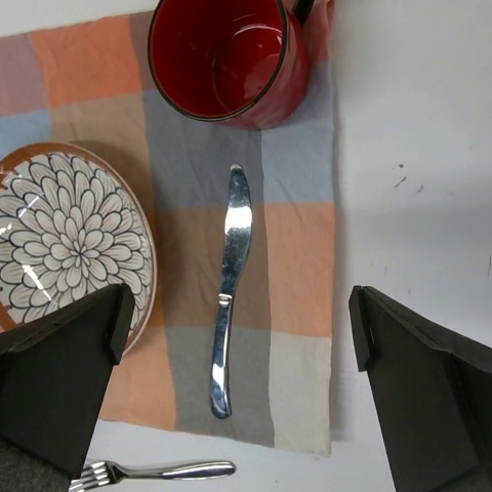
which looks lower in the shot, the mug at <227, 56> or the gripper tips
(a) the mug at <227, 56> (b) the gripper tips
b

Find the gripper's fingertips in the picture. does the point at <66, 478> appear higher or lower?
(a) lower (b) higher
a

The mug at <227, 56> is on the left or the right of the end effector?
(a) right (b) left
b

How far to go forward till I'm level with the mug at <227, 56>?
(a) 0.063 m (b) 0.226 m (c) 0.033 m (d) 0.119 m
b

